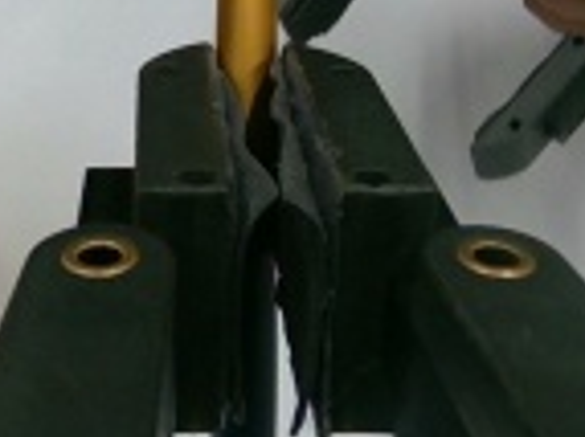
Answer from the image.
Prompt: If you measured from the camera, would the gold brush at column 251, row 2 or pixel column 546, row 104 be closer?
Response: The gold brush at column 251, row 2.

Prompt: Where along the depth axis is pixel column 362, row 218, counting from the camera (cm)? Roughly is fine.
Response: 8 cm.

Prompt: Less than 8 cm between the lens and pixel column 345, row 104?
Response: No.

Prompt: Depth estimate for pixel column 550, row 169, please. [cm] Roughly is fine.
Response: 34 cm.

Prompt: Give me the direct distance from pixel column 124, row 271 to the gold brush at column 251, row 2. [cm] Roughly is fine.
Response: 6 cm.

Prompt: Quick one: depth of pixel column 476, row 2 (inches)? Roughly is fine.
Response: 16 in.

